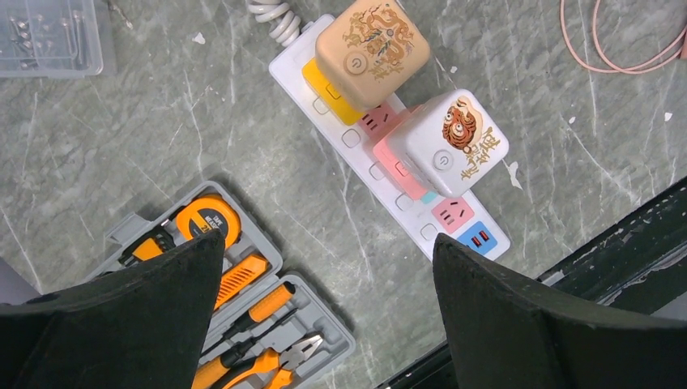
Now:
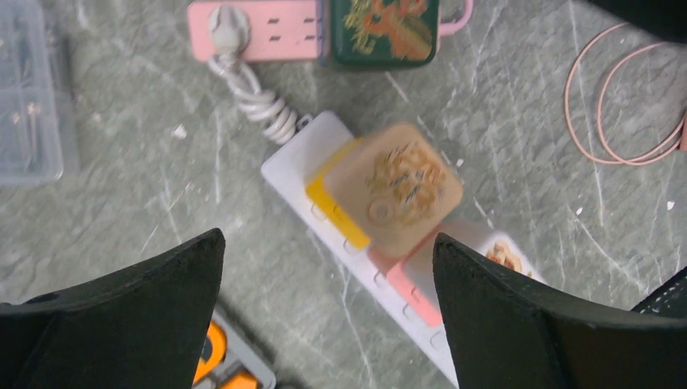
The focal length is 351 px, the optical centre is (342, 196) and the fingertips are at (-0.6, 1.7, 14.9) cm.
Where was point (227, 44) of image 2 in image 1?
out of view
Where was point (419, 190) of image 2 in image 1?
[389, 46]
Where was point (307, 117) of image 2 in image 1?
[310, 23]
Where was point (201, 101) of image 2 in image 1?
[217, 10]
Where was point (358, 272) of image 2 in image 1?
[356, 166]
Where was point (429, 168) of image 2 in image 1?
[399, 27]
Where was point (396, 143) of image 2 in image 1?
[370, 4]
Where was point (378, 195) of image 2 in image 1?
[354, 49]
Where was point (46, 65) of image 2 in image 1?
out of view
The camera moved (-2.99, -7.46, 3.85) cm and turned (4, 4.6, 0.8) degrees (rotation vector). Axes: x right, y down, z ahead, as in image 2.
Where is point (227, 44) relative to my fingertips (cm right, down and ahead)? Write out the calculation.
Match in image 1: out of view, so can't triangulate
Depth ≈ 25.3 cm
Right of the camera = (x − centre x) × depth / focal length = (227 − 342) × 25.3 / 351 = -8.3 cm
Down from the camera = (y − centre y) × depth / focal length = (44 − 196) × 25.3 / 351 = -11.0 cm
Offset = (right, down, depth) − fingertips = (-8.3, -11.0, 25.3) − (-0.6, 1.7, 14.9) = (-7.7, -12.7, 10.4) cm
Between the fingers? no
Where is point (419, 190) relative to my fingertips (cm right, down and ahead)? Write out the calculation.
Match in image 1: (389, 46)
Lens distortion: small
Without the rotation = (389, 46) rotated by (-4, -4.6, -0.8) degrees = (358, 75)
Parallax in y = 75 − 190 = -115 px
Pixels from centre = 75 − 196 = -121 px
Depth = (focal length × move down − pixels from centre × move ahead) / parallax = (351 × (-7.46) − (-121) × 3.85) / (-115) = (-2618.46 − (-465.85)) / (-115) = -2152.61 / (-115) = 18.7 cm
Right of the camera = (x − centre x) × depth / focal length = (419 − 342) × 18.7 / 351 = 4.1 cm
Down from the camera = (y − centre y) × depth / focal length = (190 − 196) × 18.7 / 351 = -0.3 cm
Offset = (right, down, depth) − fingertips = (4.1, -0.3, 18.7) − (-0.6, 1.7, 14.9) = (4.7, -2.0, 3.8) cm
Between the fingers? no
